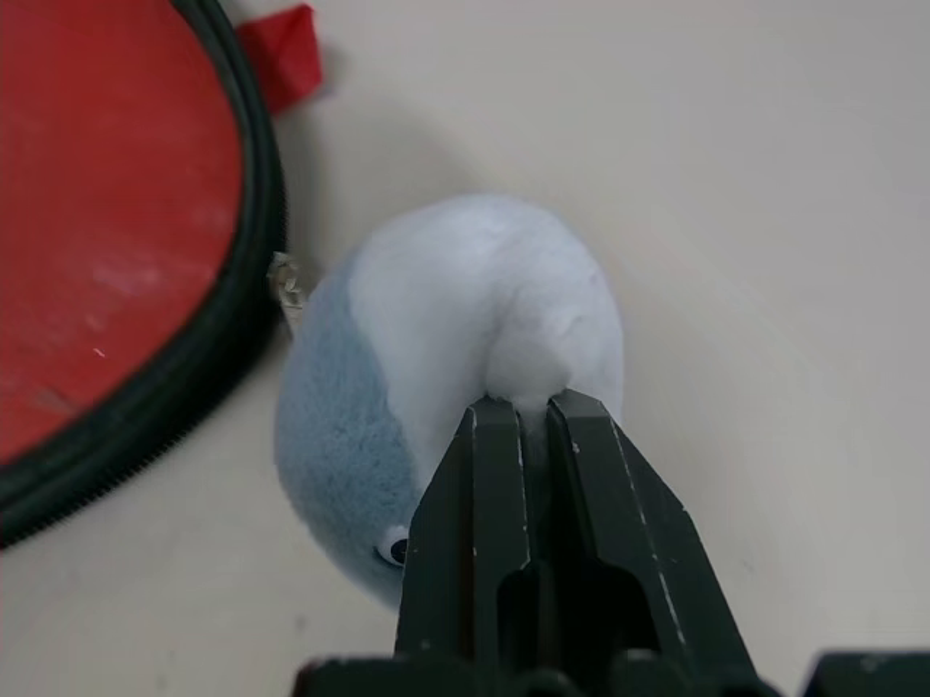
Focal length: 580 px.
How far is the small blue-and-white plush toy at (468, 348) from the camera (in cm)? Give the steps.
Physical span ≈ 7.0 cm
Endpoints: (289, 500), (588, 248)
Span in the image = √((588 − 289)² + (500 − 248)²) = 391 px
Depth = focal length × physical span / span in the image = 580 × 7.0 / 391 = 10.4 cm
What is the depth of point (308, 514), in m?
0.098
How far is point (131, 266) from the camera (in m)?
0.149
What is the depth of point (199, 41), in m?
0.162
